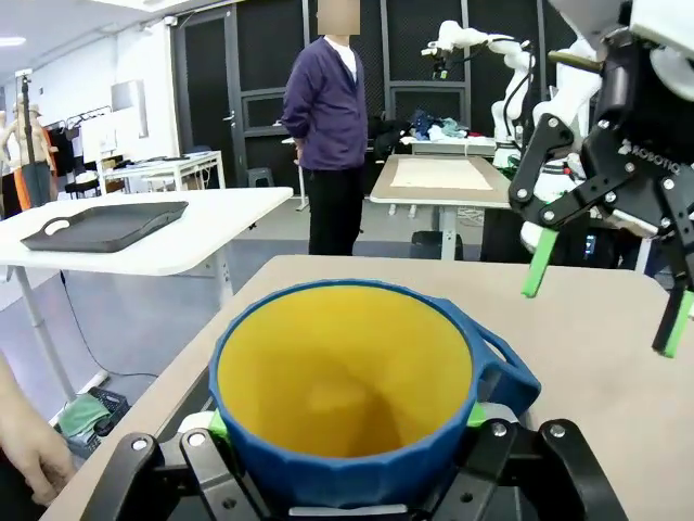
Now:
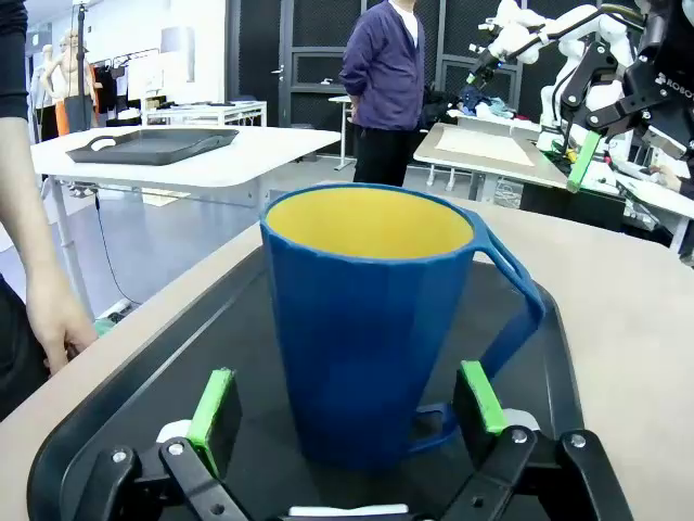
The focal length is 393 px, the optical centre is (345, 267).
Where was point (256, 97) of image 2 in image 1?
[210, 146]
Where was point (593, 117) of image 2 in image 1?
[548, 213]
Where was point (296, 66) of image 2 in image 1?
[246, 111]
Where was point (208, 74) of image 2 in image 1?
[161, 127]
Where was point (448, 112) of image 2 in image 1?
[401, 140]
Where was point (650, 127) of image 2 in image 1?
[614, 211]
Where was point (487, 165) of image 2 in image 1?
[446, 197]
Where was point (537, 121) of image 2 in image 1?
[491, 135]
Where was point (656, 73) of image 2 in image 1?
[620, 141]
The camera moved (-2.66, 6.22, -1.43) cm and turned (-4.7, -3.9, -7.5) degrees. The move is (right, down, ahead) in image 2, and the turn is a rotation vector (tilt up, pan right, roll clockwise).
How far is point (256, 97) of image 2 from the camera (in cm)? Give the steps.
Match in image 1: (210, 146)
Lens distortion: too large to triangulate
Estimated depth ≈ 467.8 cm
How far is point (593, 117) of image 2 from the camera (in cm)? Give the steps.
Match in image 1: (548, 213)
Lens distortion: too large to triangulate
Estimated depth ≈ 19.6 cm
